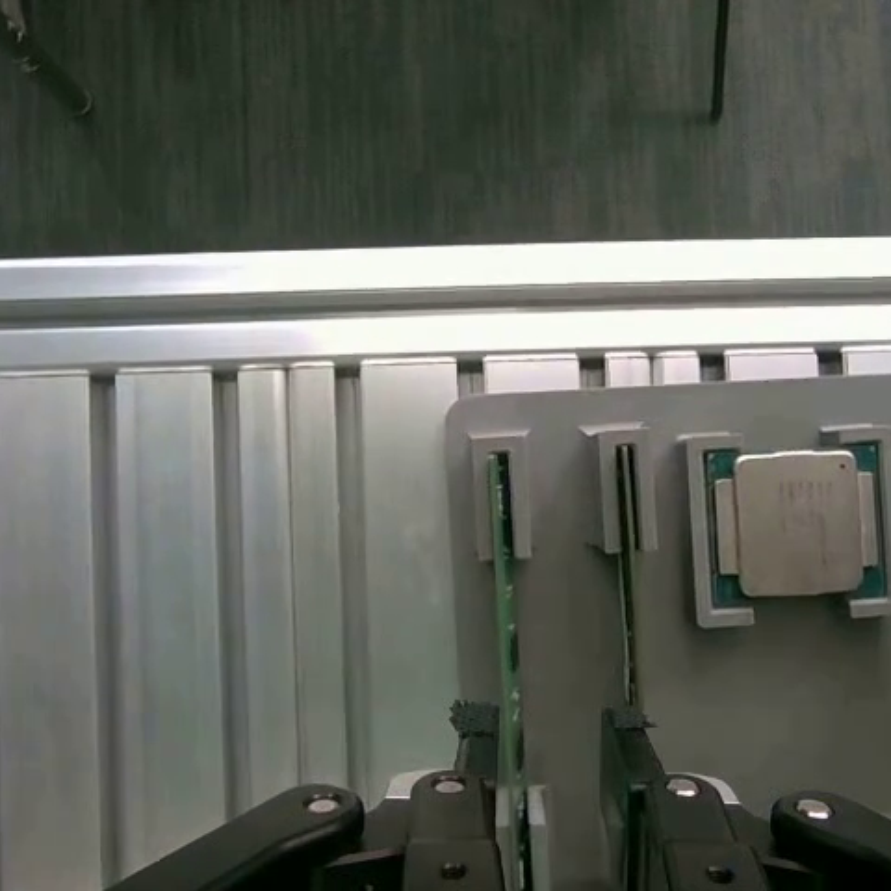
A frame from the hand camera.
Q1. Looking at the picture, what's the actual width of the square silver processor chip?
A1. around 38 mm

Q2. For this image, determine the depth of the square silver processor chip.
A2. around 218 mm

